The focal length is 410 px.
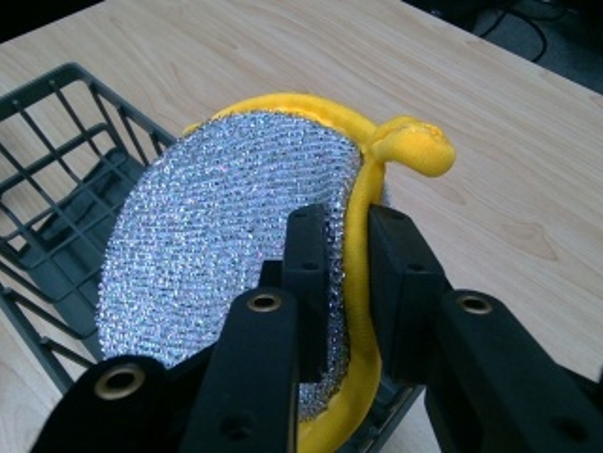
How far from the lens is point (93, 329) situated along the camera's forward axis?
22.2 centimetres

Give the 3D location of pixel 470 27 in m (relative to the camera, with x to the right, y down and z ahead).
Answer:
(0.626, -0.737, 1.493)

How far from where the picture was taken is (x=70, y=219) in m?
0.248

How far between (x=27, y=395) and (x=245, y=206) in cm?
20.1

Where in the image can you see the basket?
(16, 159)

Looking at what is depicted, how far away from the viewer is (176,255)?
0.119 m

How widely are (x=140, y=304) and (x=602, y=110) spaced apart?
1.243 feet

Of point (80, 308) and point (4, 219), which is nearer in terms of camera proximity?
point (80, 308)

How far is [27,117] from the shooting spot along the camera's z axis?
21.4 cm

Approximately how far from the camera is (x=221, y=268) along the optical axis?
0.358 feet

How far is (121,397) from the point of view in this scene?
54 millimetres

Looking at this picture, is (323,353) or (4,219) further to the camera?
(4,219)

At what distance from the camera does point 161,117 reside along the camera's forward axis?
1.128 ft

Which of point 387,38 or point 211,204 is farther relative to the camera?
point 387,38

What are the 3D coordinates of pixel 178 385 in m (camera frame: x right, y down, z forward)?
(-0.018, 0.024, 0.062)

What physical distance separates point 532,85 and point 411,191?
0.167 metres

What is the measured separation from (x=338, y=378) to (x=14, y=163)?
0.712 feet

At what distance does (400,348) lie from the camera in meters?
0.077
